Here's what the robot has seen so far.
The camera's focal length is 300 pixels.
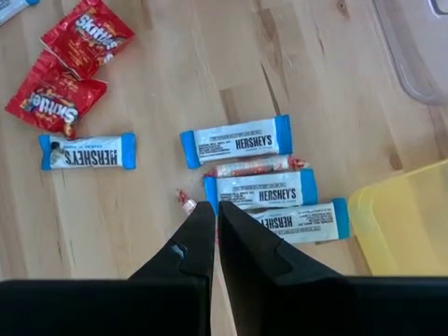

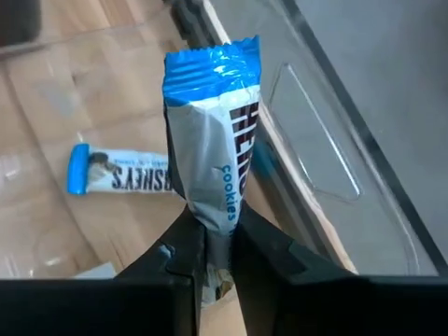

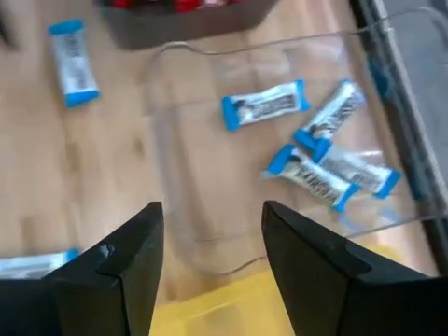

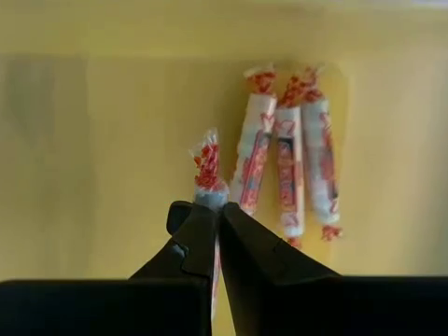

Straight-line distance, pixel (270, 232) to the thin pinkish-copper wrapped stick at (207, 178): 3.4 cm.
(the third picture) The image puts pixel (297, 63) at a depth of 35.4 cm.
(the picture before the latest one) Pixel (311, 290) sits 7.9 cm from the camera.
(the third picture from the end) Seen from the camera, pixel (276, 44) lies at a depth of 28.8 cm.
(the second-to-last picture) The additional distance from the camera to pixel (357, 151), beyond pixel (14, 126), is 6.3 cm.
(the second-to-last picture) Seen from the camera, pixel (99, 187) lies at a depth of 29.4 cm.
